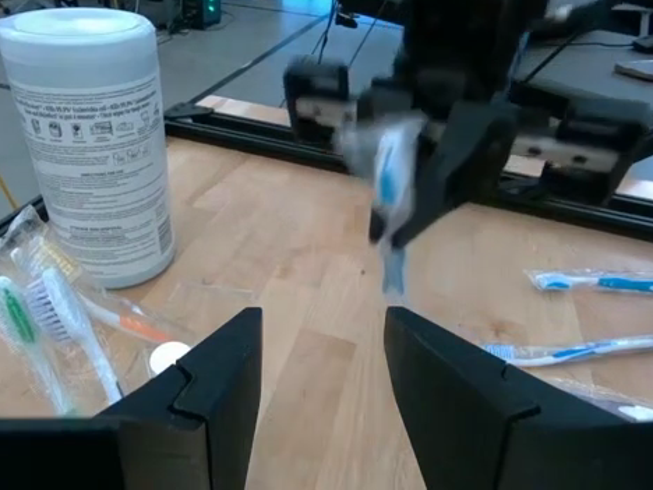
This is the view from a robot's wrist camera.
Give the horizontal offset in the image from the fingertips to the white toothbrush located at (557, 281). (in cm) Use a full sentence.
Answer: To line the gripper up with the white toothbrush located at (557, 281), it needs to move 26.4 centimeters right.
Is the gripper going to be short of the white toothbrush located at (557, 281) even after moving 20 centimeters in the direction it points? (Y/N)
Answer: Y
